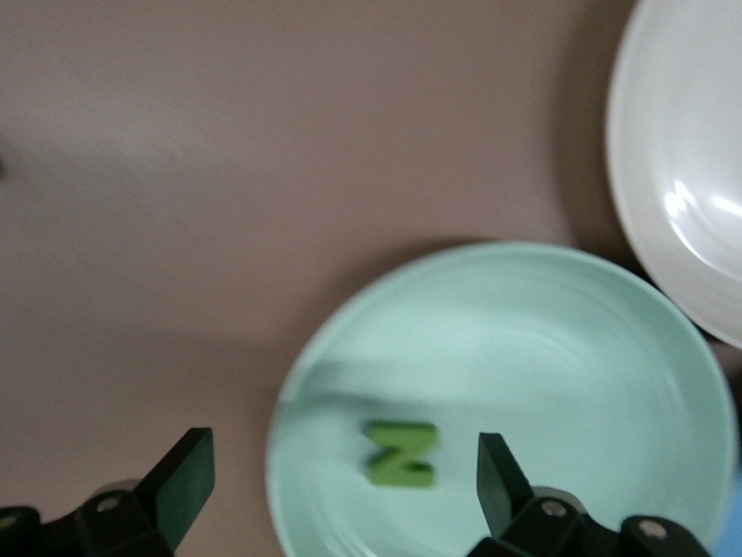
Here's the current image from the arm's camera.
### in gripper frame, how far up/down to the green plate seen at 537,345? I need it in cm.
Shift 3.1 cm up.

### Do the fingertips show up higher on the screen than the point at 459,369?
No.

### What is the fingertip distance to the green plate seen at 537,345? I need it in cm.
The green plate seen at 537,345 is 9.7 cm away.

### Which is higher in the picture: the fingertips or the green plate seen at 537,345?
The green plate seen at 537,345 is higher in the picture.

